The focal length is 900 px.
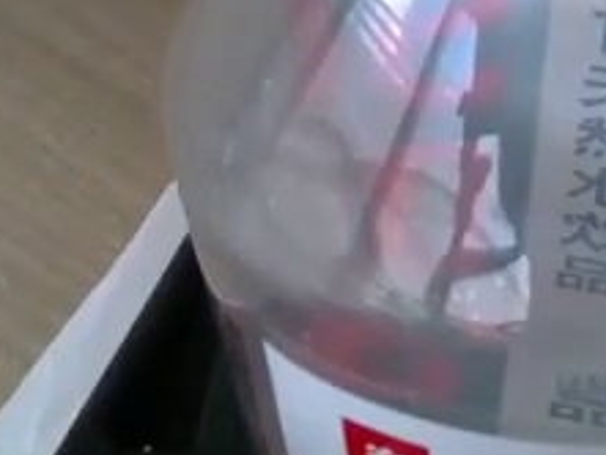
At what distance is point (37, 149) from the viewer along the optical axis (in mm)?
234

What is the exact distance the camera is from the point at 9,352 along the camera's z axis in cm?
20.0

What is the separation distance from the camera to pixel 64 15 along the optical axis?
0.862 ft

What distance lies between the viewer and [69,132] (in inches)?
9.30

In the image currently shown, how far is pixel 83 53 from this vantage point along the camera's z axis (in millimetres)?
254

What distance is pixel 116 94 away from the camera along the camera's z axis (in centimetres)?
24.4

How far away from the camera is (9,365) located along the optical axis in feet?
0.657

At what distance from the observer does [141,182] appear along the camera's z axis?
226 millimetres

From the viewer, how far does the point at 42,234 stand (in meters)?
0.218
